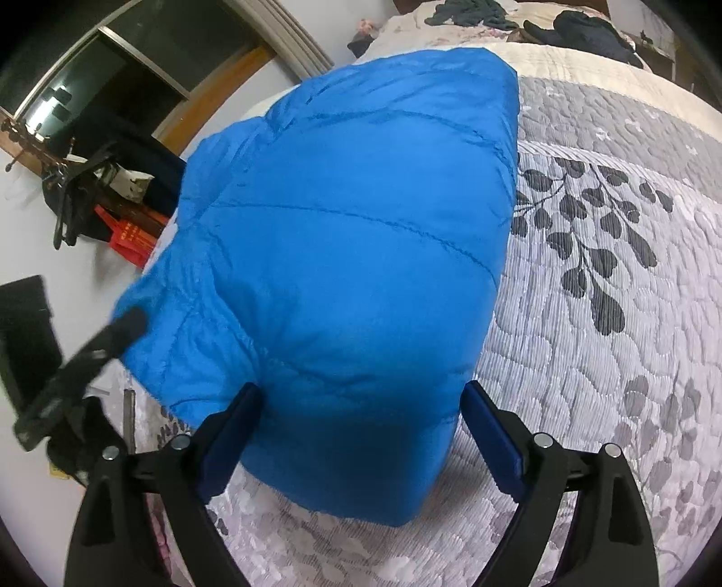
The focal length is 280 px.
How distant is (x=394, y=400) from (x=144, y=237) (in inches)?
48.35

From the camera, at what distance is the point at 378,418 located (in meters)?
0.099

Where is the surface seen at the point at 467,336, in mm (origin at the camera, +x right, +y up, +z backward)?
(44, -12, -109)

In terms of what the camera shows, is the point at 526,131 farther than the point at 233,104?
No

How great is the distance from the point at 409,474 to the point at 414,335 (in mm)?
57

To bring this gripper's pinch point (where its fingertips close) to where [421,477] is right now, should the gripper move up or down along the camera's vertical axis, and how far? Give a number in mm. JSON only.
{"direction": "down", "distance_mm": 34}

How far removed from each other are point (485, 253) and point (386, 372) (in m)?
0.068

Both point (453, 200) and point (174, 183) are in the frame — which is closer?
point (453, 200)

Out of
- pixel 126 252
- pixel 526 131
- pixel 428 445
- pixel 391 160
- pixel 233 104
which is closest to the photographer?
pixel 428 445

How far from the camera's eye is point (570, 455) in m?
0.061

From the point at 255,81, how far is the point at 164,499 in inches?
77.77

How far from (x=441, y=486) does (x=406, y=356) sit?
3.83 inches

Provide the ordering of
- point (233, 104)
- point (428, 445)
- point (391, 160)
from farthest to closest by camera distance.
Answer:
point (233, 104)
point (391, 160)
point (428, 445)

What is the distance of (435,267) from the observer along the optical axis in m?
0.109

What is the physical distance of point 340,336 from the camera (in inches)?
4.15

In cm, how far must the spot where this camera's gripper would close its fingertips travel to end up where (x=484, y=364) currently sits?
7.4

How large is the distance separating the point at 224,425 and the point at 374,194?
0.112 m

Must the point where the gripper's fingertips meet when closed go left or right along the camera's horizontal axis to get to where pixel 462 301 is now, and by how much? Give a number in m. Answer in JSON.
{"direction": "right", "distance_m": 0.041}

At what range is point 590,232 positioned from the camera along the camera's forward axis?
134mm

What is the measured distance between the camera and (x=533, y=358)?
0.443 feet

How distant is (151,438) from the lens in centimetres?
29.3

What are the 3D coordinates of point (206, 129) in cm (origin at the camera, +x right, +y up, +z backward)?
(-85.7, 98.9, -111.9)

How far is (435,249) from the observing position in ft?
0.361

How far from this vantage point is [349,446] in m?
0.101

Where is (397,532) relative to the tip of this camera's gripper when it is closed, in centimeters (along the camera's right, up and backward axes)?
(2.2, -10.7, -0.3)

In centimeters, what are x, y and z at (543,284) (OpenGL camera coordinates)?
(11.2, 1.5, -14.4)

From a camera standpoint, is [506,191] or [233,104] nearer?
[506,191]
